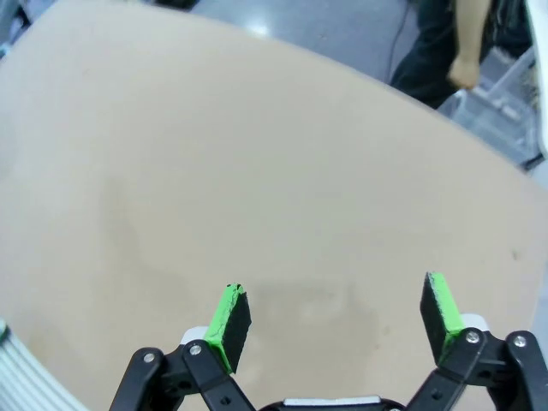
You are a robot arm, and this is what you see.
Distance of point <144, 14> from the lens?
About 21.3 in from the camera.

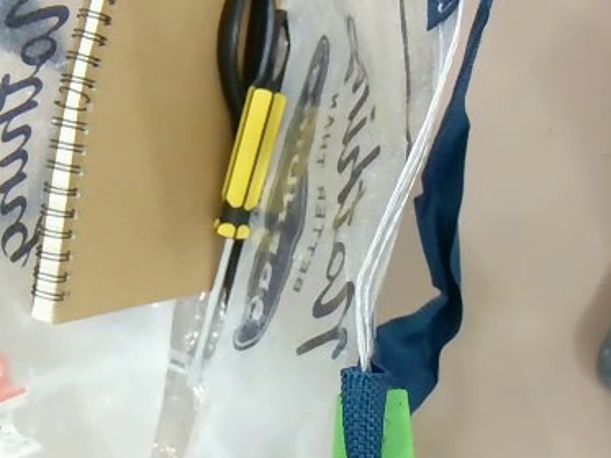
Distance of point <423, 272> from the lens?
About 13.5 in from the camera.

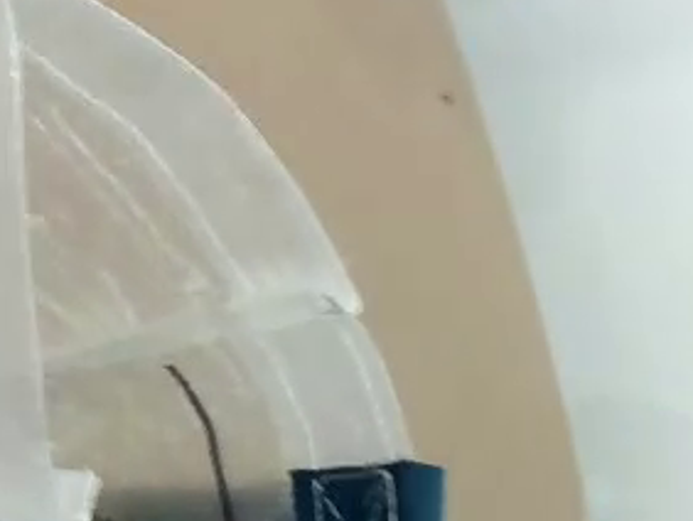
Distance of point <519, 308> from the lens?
About 34.4 in from the camera.

